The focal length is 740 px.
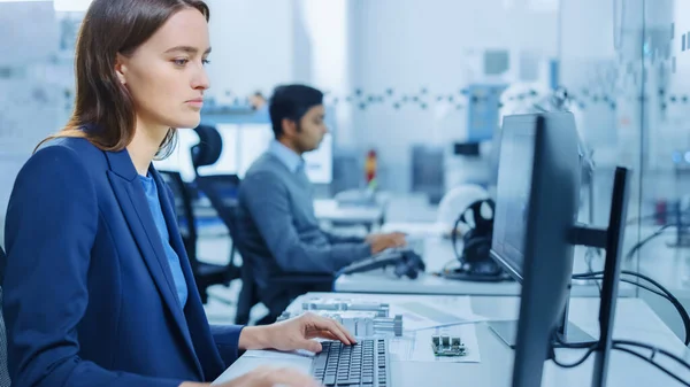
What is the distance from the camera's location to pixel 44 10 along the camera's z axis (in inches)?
103

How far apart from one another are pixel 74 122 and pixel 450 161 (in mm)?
3461

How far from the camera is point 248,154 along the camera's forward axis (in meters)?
4.69

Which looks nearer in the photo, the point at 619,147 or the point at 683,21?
the point at 683,21

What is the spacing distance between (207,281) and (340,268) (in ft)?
3.23

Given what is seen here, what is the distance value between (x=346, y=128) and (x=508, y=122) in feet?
13.8

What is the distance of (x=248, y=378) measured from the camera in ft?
3.19

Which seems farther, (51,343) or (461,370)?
(461,370)

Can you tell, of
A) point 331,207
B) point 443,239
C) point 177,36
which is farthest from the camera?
point 331,207

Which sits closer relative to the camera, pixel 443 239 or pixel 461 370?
pixel 461 370

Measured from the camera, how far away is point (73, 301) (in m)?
1.02

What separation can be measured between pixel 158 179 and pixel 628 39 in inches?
64.6

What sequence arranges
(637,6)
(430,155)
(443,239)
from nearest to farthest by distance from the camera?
1. (637,6)
2. (443,239)
3. (430,155)

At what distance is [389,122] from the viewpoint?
19.4 feet

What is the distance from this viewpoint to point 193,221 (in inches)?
135

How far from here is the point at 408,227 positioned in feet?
11.1

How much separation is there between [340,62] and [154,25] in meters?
4.83

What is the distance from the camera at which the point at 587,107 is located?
3168 millimetres

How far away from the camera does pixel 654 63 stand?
201cm

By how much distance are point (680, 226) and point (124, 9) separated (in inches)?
55.1

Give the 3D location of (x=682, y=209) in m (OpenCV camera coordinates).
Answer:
(0.86, 0.04, 1.88)

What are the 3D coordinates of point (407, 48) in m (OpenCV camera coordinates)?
(0.53, -1.22, 6.18)

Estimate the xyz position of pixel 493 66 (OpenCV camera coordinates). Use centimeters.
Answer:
(87, -75, 430)
